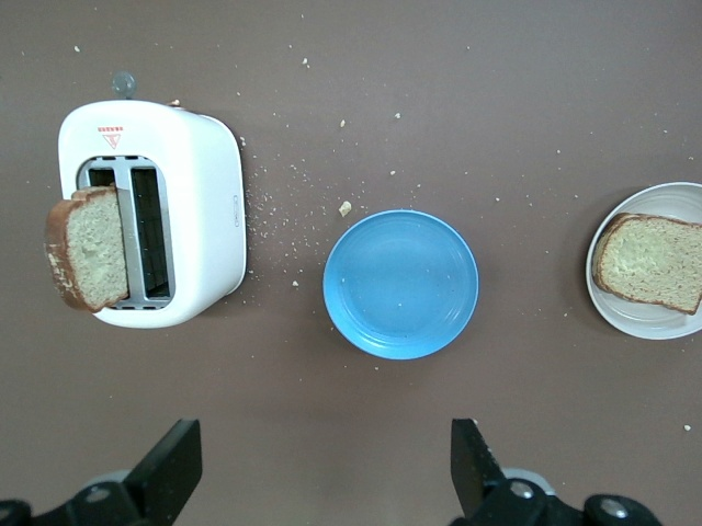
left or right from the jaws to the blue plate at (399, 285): right
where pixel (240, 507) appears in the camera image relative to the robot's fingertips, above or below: below
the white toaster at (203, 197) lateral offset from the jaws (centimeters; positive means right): -14.1
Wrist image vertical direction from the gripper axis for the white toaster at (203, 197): up
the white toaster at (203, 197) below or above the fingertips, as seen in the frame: above
